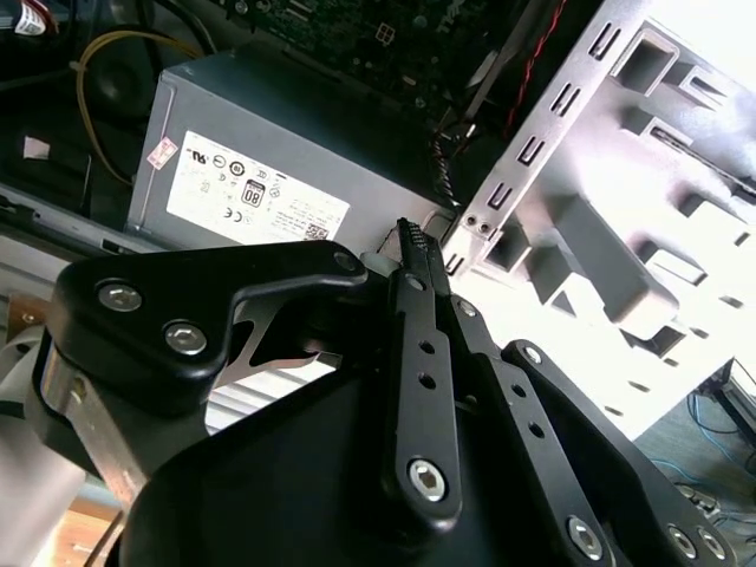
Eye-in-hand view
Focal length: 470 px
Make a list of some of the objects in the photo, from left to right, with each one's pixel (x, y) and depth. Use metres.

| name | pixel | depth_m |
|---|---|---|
| yellow cable | [103, 40] | 0.276 |
| gray computer power supply | [248, 145] | 0.203 |
| green circuit board | [404, 51] | 0.306 |

